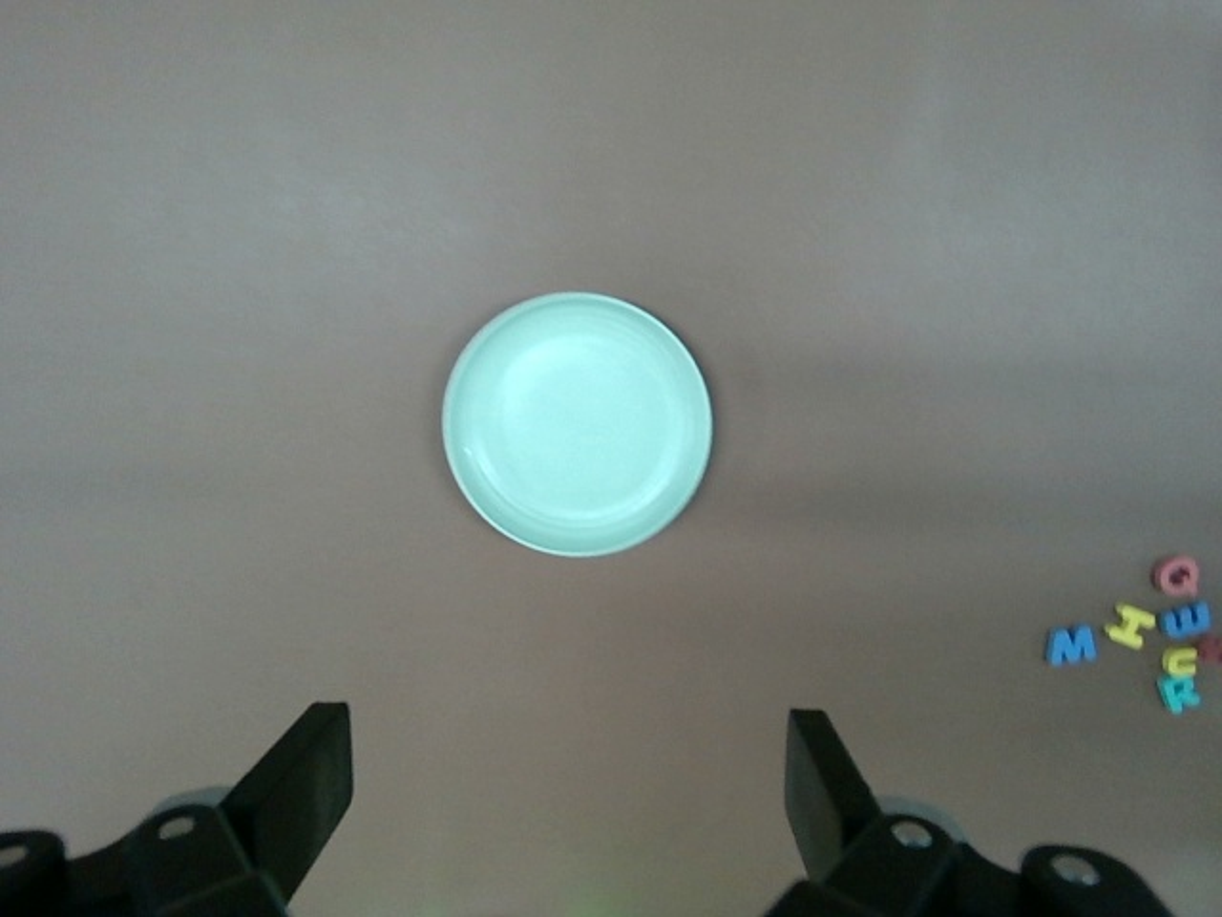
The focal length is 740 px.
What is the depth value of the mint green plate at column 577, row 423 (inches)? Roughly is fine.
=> 23 inches.
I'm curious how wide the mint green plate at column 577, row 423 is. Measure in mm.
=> 203 millimeters.
